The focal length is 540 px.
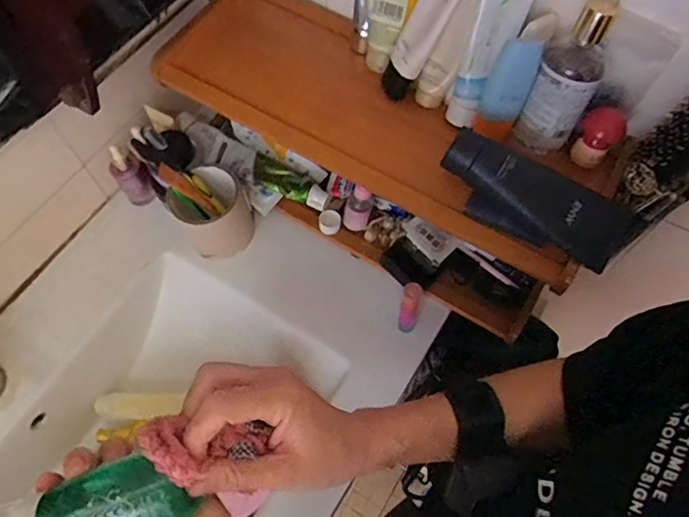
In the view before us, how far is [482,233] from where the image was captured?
0.51 meters

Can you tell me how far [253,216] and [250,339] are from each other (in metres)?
0.15

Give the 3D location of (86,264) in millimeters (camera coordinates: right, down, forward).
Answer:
(-318, 7, 666)

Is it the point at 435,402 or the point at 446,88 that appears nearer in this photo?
the point at 435,402

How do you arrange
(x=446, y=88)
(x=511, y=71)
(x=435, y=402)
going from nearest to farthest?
(x=435, y=402) < (x=511, y=71) < (x=446, y=88)

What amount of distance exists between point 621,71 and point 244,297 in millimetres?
474

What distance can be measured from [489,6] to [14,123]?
46.5cm

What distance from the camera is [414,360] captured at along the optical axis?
63.1 centimetres

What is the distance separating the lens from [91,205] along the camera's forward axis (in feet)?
2.31

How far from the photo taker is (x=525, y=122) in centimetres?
51.8

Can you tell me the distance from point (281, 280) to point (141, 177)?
0.23 meters

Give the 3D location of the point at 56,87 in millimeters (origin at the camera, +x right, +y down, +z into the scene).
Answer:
(-283, -168, 529)

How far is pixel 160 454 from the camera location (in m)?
0.30

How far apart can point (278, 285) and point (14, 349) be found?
31.8 centimetres

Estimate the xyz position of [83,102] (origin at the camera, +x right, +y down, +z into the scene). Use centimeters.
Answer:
(-26.3, -15.8, 54.4)

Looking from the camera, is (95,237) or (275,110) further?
(95,237)

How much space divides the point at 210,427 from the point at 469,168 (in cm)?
31.6

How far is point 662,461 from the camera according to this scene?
0.26 metres

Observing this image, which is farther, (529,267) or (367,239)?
(367,239)

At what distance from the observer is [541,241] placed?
0.49m

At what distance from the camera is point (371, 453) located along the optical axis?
358 millimetres

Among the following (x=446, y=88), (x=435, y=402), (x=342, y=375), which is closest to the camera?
(x=435, y=402)

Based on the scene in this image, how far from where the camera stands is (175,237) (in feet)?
2.25
